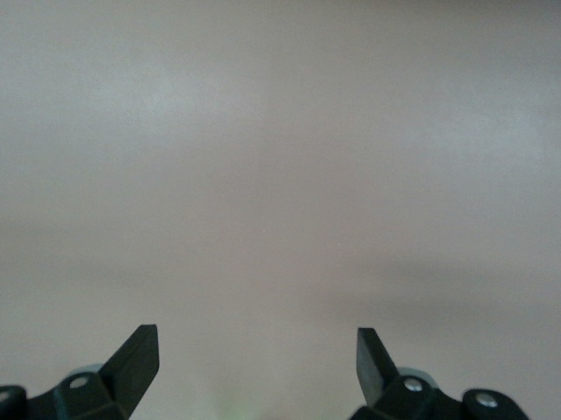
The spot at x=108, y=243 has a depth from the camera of 0.62 m.
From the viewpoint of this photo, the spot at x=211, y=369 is 0.64 m away.
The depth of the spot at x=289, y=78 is 0.56 m.
